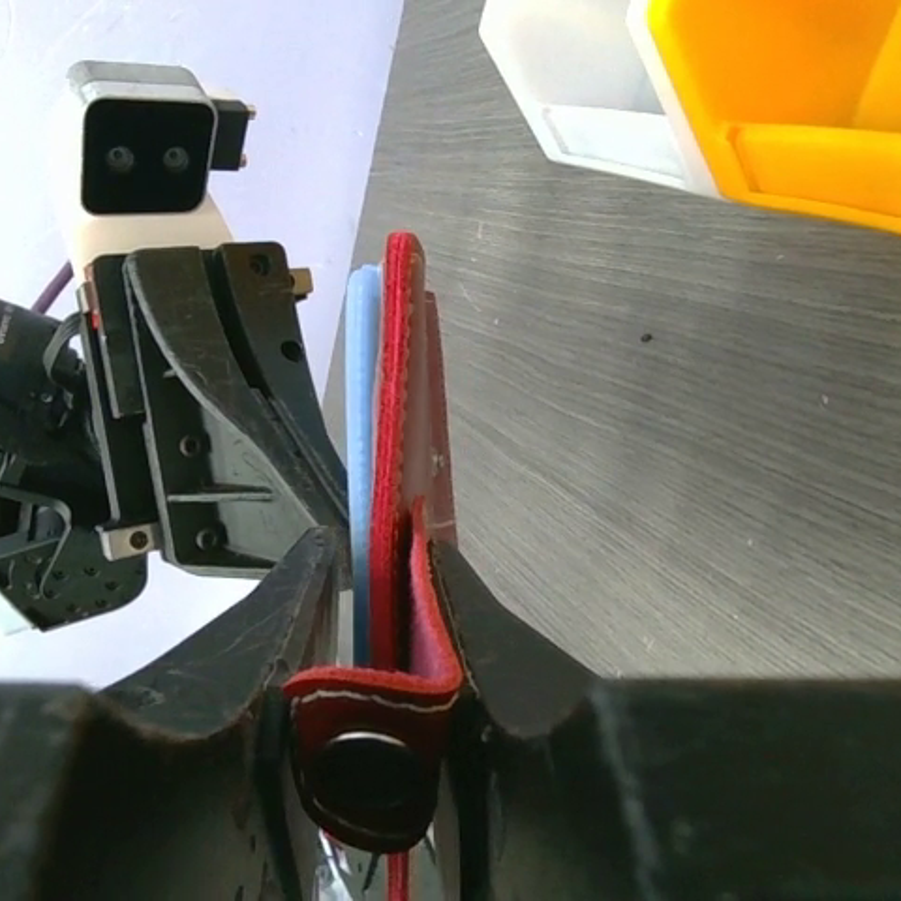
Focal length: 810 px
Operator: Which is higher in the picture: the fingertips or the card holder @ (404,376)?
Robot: the card holder @ (404,376)
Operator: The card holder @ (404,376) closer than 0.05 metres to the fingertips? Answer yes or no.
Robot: yes
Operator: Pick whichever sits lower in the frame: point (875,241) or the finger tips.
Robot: the finger tips
